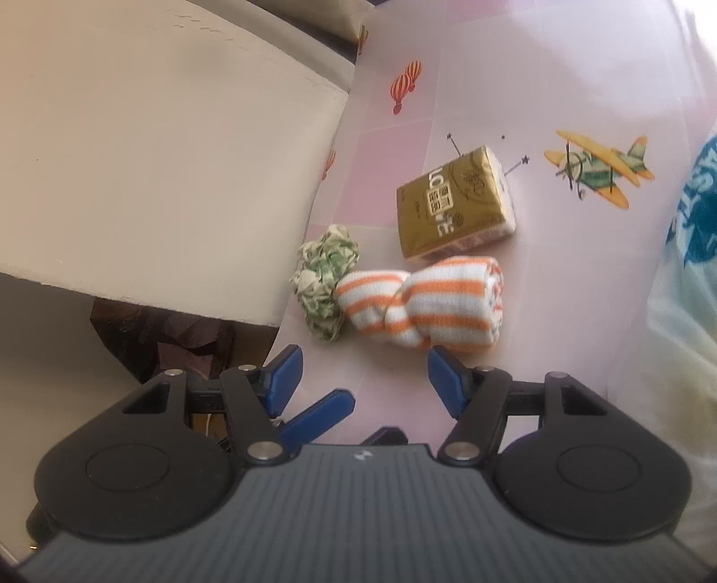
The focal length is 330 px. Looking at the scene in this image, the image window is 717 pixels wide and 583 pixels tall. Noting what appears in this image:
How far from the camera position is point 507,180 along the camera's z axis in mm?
201

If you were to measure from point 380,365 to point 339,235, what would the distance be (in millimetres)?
105

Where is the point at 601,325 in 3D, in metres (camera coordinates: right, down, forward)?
(0.123, 0.026, 0.142)

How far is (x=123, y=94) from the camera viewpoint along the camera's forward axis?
0.203 m

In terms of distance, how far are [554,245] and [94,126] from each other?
0.357 m

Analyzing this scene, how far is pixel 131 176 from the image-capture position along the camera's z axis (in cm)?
23.1

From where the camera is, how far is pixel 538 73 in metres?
0.187

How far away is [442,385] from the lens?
0.358 feet

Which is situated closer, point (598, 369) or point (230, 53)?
point (598, 369)

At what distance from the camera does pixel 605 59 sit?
0.482 ft

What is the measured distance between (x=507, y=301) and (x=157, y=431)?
18.5 cm

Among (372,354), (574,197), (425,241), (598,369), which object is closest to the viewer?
(598,369)

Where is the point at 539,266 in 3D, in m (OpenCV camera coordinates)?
(0.101, -0.006, 0.176)

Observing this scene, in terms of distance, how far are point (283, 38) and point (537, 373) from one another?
38.3 cm

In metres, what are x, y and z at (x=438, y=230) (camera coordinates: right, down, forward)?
(0.045, -0.028, 0.201)

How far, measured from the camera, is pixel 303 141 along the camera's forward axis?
0.340m

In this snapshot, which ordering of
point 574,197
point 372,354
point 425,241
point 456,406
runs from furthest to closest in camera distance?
point 372,354
point 425,241
point 574,197
point 456,406

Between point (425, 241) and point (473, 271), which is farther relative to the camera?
point (425, 241)

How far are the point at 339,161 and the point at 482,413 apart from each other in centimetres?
31.7

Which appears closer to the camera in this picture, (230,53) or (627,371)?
(627,371)

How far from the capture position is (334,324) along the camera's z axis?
0.267m

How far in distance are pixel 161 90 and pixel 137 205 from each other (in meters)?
0.107

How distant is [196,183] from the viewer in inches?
10.81
